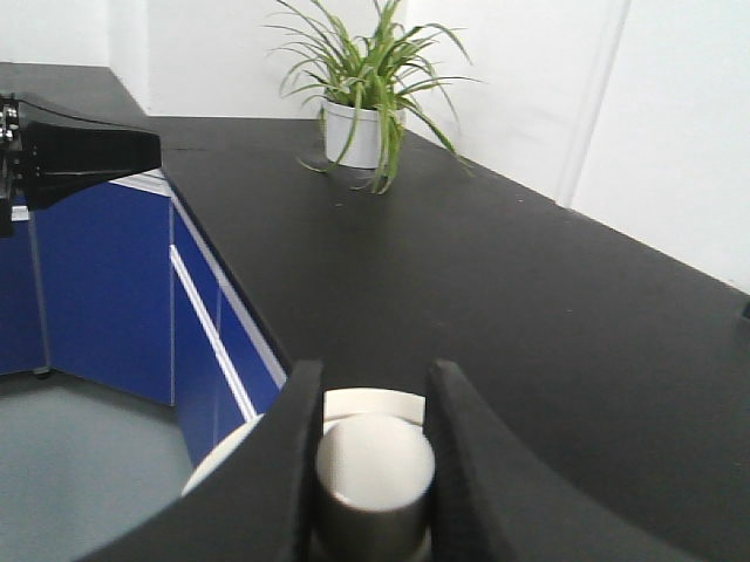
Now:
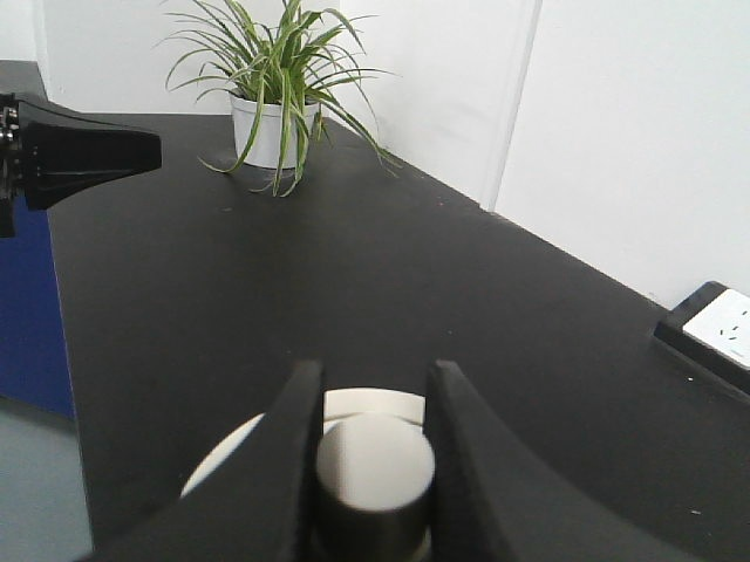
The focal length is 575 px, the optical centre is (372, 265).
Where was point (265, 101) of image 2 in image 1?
[362, 106]
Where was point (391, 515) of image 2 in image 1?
moved
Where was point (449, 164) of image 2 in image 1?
[522, 164]
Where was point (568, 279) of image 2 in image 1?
[655, 268]
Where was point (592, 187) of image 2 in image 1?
[673, 186]
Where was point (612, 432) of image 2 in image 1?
[729, 392]
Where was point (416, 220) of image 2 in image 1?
[505, 215]
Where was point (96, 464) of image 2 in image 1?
hidden
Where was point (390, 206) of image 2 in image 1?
[478, 203]
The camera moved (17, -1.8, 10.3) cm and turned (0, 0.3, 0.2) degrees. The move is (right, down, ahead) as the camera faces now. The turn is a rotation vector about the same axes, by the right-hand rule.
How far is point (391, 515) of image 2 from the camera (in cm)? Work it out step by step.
Match in image 1: it moved, so can't triangulate
Estimated depth ≈ 9.2 cm
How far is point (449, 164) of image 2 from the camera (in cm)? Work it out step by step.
Match in image 1: (522, 164)
Lens distortion: small
Without the rotation = (522, 164) rotated by (0, -0.3, -0.2) degrees = (518, 164)
Parallax in x = 518 − 449 = 69 px
Pixels from centre = 518 − 372 = 146 px
Depth = (focal length × move right − pixels from centre × move ahead) ÷ parallax = (575 × 17 − 146 × 10.3) ÷ 69 = (9775 − 1503.8) ÷ 69 = 8271.2 ÷ 69 = 119.9 cm
